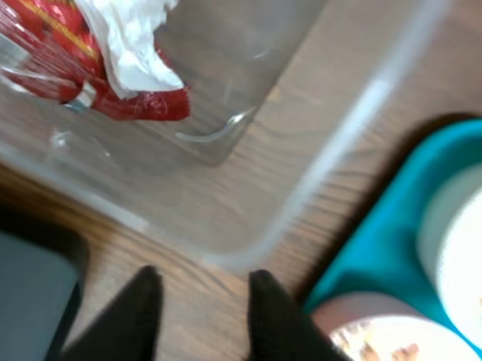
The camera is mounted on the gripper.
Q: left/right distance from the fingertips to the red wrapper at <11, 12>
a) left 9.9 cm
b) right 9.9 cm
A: a) left 9.9 cm
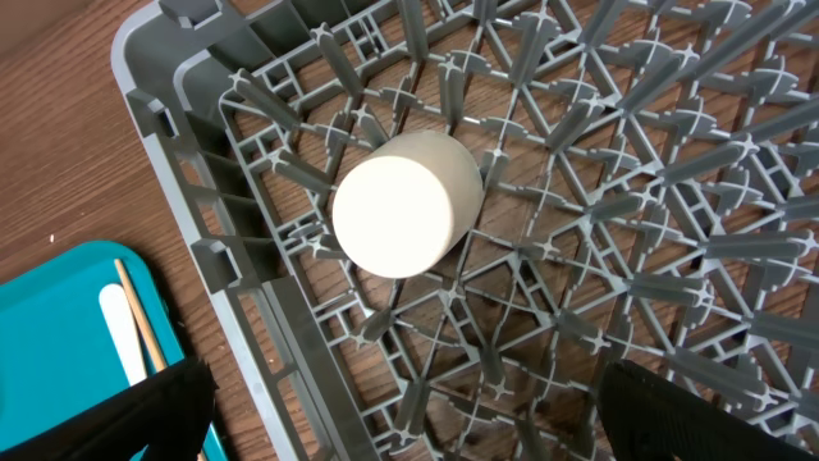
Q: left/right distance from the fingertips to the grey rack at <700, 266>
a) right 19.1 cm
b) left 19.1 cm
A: a) right 19.1 cm
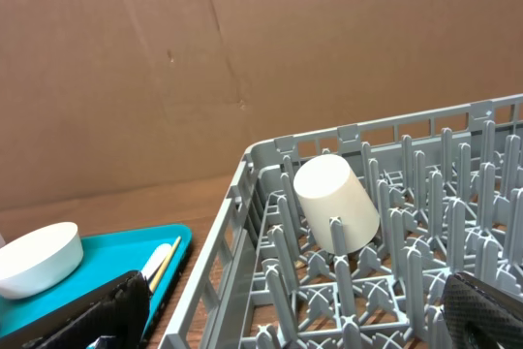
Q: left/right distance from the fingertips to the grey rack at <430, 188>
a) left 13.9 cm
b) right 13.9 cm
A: b) right 13.9 cm
